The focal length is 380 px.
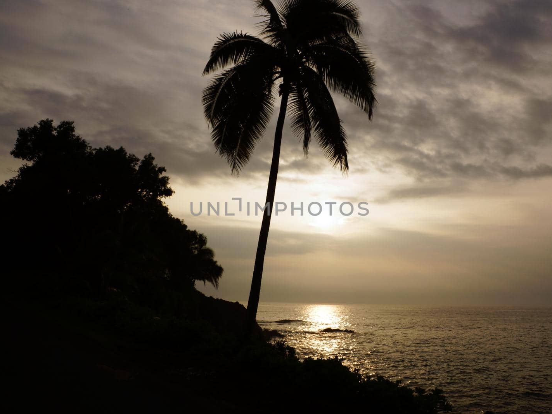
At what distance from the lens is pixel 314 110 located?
553 inches

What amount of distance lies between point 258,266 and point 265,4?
9.68 meters

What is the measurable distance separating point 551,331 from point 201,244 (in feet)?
221

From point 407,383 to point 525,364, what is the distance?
684 inches

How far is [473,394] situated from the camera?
21.1 metres

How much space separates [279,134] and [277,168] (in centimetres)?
132

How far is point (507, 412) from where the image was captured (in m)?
18.0

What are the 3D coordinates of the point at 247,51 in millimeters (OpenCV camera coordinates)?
(-1063, -5842, 14099)

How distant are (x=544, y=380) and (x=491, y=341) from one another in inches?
1076

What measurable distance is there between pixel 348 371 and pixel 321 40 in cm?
1138

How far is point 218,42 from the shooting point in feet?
45.2

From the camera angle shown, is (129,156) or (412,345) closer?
(129,156)

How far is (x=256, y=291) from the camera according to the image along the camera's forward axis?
12.8 meters

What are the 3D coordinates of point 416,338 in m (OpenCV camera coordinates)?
(20.39, 18.99, 54.42)

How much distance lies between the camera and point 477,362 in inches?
1308

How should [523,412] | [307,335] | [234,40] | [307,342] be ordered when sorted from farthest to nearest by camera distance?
[307,335] → [307,342] → [523,412] → [234,40]

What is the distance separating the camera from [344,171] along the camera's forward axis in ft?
47.1

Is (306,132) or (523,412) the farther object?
(523,412)

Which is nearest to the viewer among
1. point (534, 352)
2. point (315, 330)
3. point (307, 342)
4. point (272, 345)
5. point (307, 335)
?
point (272, 345)

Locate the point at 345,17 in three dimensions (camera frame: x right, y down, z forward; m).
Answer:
(2.50, -6.82, 13.53)

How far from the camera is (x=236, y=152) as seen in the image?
14407 mm

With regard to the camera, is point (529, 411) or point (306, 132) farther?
point (529, 411)

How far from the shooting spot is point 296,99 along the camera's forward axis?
47.4ft
